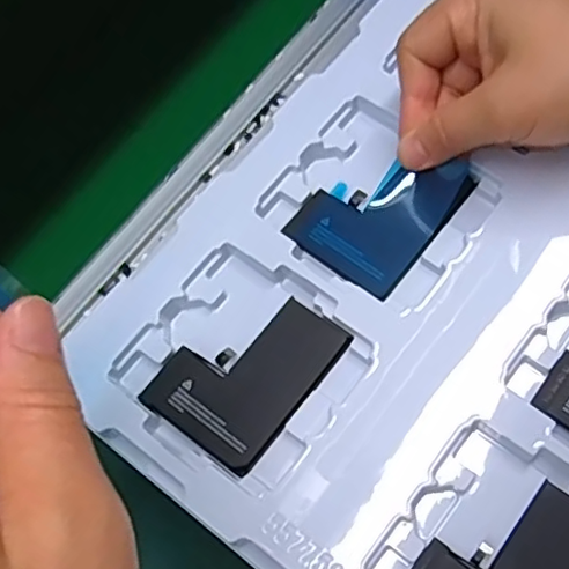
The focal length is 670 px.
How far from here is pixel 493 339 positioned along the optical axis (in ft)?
1.03

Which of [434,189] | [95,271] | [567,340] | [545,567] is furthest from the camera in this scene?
[95,271]

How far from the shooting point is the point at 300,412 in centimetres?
28.8

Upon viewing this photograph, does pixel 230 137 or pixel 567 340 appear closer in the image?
pixel 567 340

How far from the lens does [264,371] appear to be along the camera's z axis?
301mm

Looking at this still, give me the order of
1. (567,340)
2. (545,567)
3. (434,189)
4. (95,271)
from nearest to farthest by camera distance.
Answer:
(545,567), (567,340), (434,189), (95,271)

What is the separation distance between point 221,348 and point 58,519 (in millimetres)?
170

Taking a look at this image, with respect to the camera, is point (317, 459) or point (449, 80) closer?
point (317, 459)

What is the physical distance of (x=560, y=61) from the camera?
0.25 m

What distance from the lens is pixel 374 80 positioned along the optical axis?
342mm

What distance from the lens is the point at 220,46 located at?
0.67 m

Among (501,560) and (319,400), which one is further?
(319,400)

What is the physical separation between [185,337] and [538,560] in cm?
18.0

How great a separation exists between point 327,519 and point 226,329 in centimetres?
9.9

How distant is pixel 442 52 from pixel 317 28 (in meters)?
0.20

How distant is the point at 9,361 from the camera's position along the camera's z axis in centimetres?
16.0

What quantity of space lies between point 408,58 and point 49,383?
211 mm

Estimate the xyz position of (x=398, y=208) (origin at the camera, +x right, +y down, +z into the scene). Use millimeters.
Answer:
(54, -35, 316)

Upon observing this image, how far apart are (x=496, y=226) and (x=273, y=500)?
0.511ft

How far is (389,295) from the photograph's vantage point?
301 millimetres

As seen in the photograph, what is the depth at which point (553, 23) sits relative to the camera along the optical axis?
25.7 centimetres

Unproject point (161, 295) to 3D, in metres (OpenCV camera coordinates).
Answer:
(-0.054, 0.006, 0.314)

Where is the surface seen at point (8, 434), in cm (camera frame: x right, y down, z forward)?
(-5.8, 3.3, 15.2)
